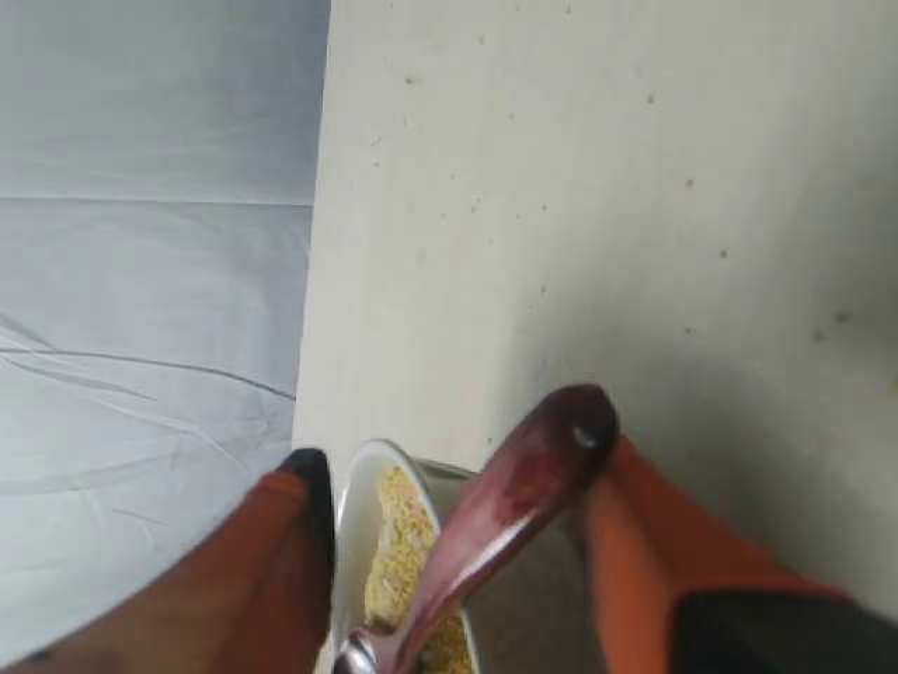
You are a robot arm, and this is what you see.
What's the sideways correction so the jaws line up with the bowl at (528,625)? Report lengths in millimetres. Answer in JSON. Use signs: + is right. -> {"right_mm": 15}
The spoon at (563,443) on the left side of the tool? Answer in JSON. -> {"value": false}
